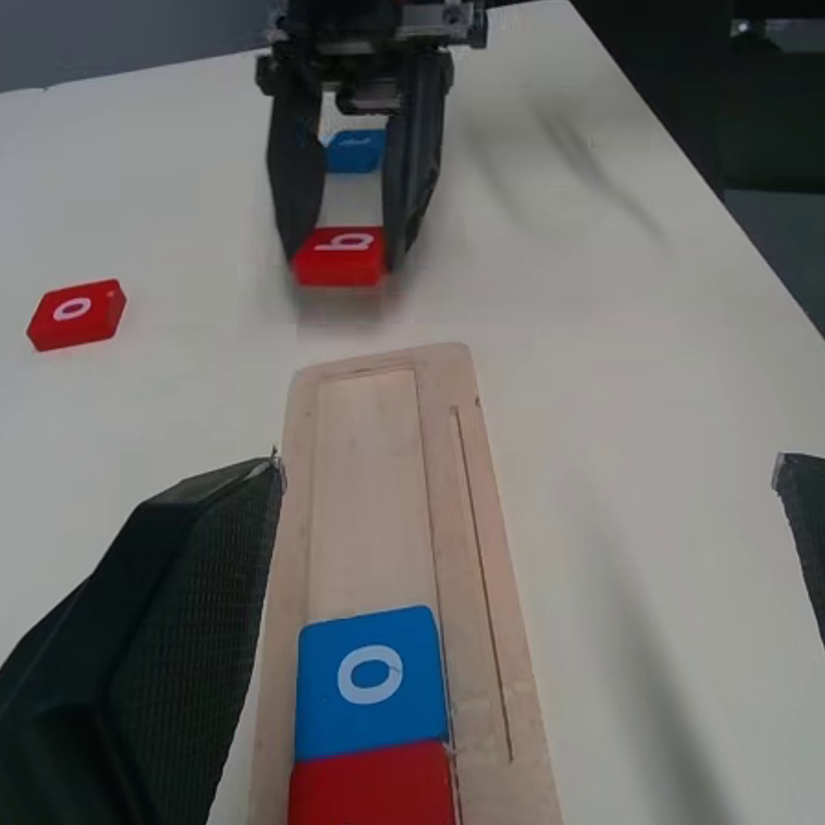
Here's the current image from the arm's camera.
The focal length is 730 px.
Quick one: is the blue tile at (x=369, y=669) under 1.5 cm wide?
A. Yes B. No
B.
the depth at the blue tile at (x=369, y=669)?
A. 64 cm B. 31 cm C. 15 cm D. 8 cm
C.
